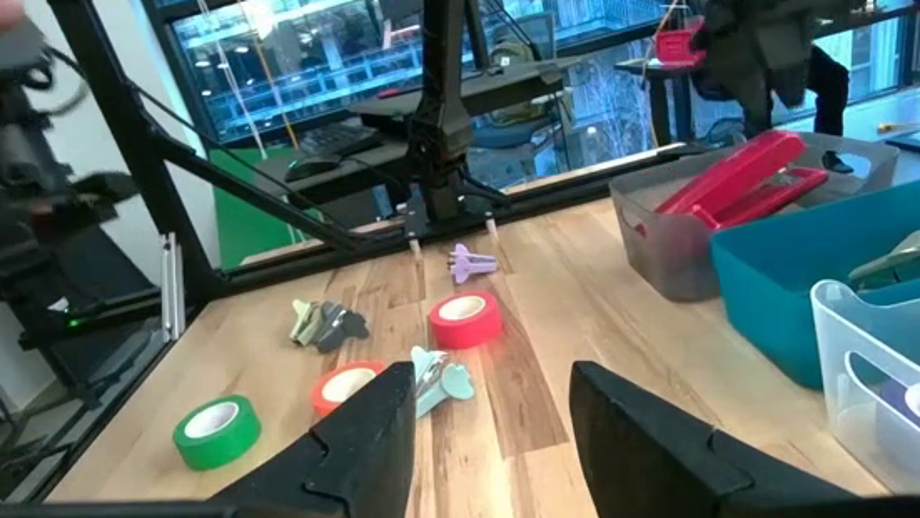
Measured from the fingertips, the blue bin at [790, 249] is 0.384 metres away.
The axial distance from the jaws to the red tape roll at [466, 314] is 0.356 metres.
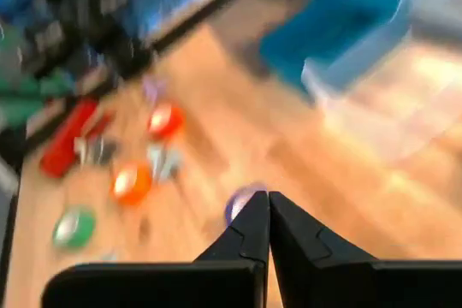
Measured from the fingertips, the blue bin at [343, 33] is 0.428 metres away.
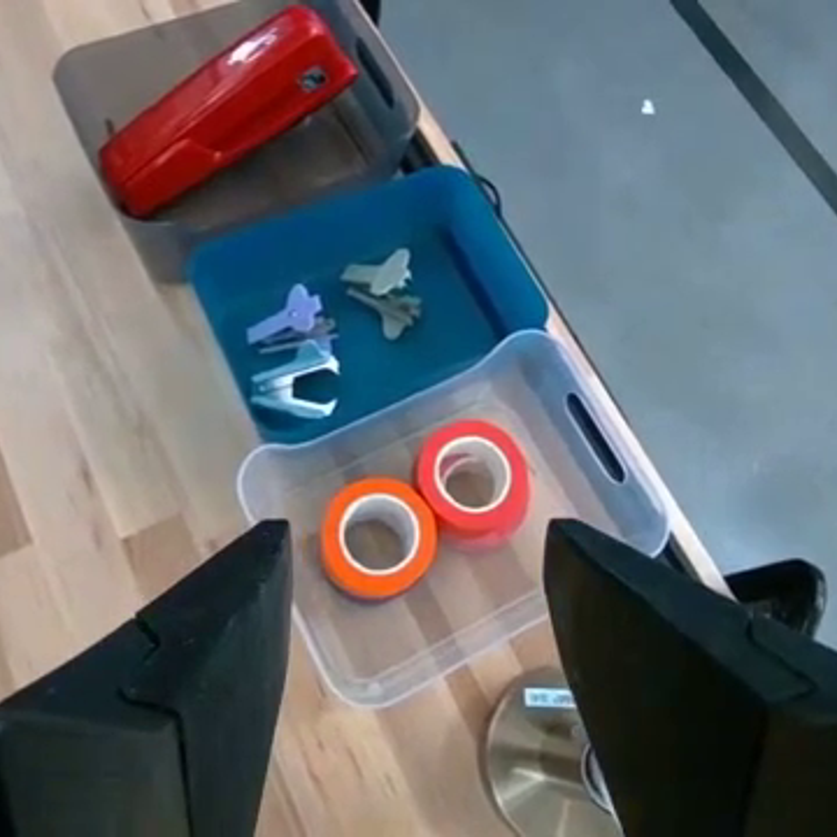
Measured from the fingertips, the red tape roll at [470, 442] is 0.316 metres away.
